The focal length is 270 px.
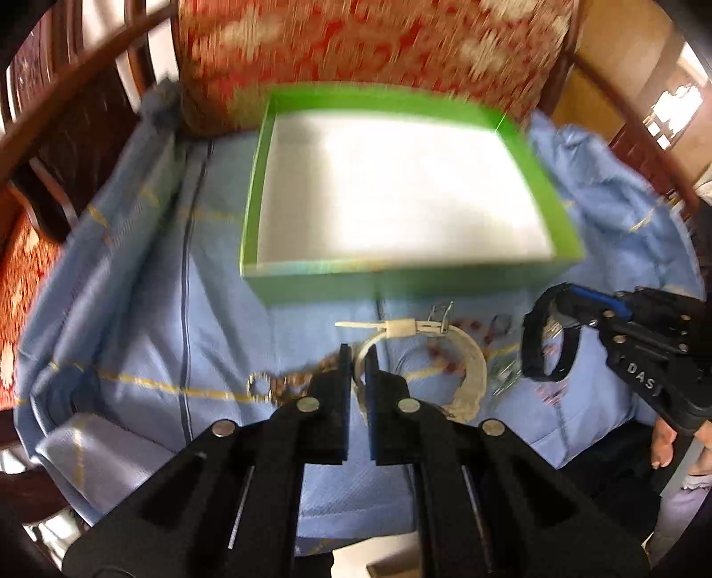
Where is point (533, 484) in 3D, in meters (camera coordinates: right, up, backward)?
(0.044, -0.050, -0.042)

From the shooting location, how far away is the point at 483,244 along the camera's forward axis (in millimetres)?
246

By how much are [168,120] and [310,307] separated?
0.29 metres

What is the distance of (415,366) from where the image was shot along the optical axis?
0.20m

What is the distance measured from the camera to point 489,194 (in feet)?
0.89

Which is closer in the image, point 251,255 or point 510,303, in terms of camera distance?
point 251,255

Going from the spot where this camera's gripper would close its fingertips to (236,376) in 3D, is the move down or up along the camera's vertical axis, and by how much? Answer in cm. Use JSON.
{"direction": "down", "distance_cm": 3.3}

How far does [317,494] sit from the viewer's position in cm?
14.6

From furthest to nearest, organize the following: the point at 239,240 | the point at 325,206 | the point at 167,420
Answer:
the point at 325,206 > the point at 239,240 > the point at 167,420

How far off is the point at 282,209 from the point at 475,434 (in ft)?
0.74

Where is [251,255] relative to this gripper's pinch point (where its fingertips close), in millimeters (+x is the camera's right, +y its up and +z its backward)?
(-64, 52, -28)

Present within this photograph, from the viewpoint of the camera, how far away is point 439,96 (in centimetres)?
22.6

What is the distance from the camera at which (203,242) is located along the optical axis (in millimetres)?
208

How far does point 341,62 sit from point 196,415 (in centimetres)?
31.4

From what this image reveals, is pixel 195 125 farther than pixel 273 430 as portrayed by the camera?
Yes

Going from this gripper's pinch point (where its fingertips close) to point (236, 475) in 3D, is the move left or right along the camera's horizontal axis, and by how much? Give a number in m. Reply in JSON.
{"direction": "left", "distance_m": 0.031}

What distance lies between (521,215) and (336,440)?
30.4 centimetres

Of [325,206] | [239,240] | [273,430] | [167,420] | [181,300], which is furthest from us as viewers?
[325,206]

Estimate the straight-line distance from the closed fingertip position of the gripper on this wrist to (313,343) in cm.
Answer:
7.3

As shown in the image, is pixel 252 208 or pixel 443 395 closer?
pixel 252 208

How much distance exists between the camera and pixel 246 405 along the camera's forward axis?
0.552ft

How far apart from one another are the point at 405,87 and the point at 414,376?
264 millimetres

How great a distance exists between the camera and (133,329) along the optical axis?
16.8cm

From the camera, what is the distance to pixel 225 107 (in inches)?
8.60

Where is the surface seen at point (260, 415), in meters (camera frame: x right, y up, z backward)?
(-0.067, -0.093, -0.167)

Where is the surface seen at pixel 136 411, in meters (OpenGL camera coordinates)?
(-0.167, -0.098, -0.140)

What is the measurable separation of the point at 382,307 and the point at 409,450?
147mm
